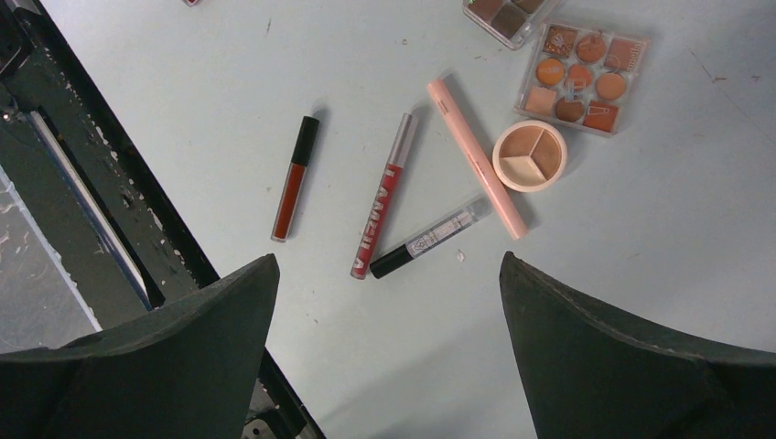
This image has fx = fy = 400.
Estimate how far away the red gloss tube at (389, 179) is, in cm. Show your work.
Actual size: about 13.3 cm
Opposite edges: (355, 278), (412, 116)
Size in the image = sqrt((412 - 355)^2 + (278 - 116)^2) = 172 px
Depth = focal length * actual size / size in the image = 400 * 13.3 / 172 = 30.9 cm
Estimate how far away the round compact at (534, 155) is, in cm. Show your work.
Actual size: about 4.8 cm
Opposite edges: (493, 155), (566, 155)
Size in the image = 566 - 493 = 73 px
Depth = focal length * actual size / size in the image = 400 * 4.8 / 73 = 26.3 cm
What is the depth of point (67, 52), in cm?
37.5
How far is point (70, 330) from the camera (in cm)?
39.3
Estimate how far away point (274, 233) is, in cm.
32.7
